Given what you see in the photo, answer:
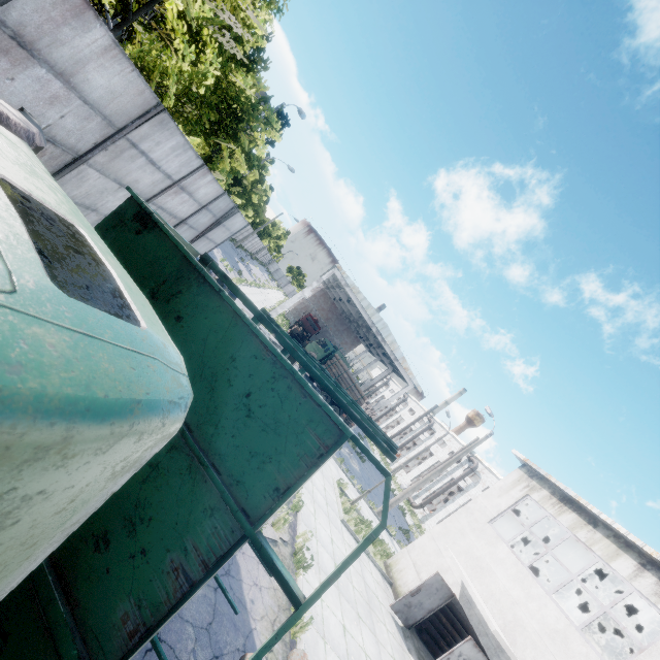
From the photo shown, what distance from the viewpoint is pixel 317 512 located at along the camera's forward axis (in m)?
11.7

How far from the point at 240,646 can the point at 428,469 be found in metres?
48.0

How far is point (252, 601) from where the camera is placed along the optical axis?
5.94m

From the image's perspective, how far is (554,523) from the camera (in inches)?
615

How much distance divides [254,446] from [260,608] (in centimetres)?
629

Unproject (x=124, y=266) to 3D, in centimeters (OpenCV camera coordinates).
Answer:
(-140, -43, 225)

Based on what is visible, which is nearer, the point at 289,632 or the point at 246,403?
the point at 246,403

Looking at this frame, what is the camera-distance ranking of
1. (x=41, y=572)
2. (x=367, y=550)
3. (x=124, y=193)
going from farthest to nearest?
(x=367, y=550) > (x=124, y=193) > (x=41, y=572)

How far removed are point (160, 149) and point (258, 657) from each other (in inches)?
341

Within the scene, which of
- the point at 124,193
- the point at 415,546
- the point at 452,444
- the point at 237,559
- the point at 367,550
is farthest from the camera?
the point at 452,444

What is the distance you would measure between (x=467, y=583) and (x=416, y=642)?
3.77 metres

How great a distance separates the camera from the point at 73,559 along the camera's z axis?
5.56 feet

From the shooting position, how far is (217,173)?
14.0 metres

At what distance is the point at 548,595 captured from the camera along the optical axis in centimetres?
1057

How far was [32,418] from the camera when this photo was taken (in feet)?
1.97

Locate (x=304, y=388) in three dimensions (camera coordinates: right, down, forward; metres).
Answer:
(-0.13, 0.30, 1.71)

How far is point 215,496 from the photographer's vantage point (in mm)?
1653

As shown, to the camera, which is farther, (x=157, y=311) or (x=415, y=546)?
(x=415, y=546)

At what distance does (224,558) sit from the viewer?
1528 millimetres

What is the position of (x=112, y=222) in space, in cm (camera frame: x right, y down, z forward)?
(-158, -79, 241)

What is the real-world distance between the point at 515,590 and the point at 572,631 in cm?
185

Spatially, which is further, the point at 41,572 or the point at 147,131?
the point at 147,131

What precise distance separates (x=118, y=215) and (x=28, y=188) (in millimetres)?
1347
